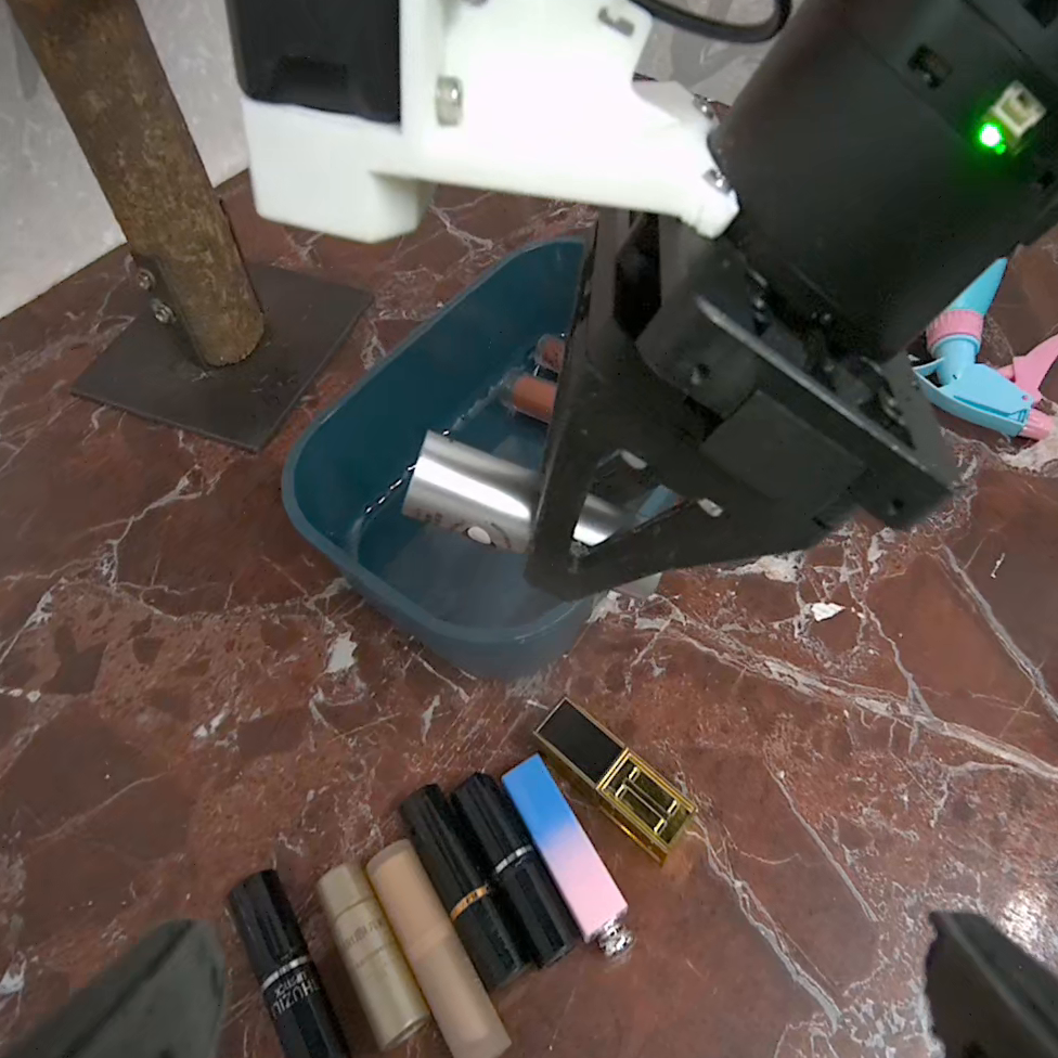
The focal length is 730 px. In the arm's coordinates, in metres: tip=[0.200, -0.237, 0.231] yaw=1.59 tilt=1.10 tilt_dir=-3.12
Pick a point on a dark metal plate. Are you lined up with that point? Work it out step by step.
Dark metal plate: at (229, 402)
Spot straight below the gripper: (572, 1056)
Offset right in the picture ≈ -0.213 m
Offset up in the picture ≈ 0.321 m
Picture right, in the arm's axes = (cos(yaw), sin(yaw)) = (cos(1.59), sin(1.59)) = (-0.019, 1.000)
Picture up, in the arm's axes = (-sin(yaw), cos(yaw)) = (-1.000, -0.019)
Move = offset right * picture right + offset up * picture up = -0.213 * (-0.019, 1.000) + 0.321 * (-1.000, -0.019) = (-0.317, -0.219) m
New position = tip + move = (0.200, -0.237) + (-0.317, -0.219) = (-0.117, -0.456) m
Length of the move = sqrt((-0.317)^2 + (-0.219)^2) = 0.385 m
Lined up (within 0.02 m)? 0.385 >= 0.02, so no
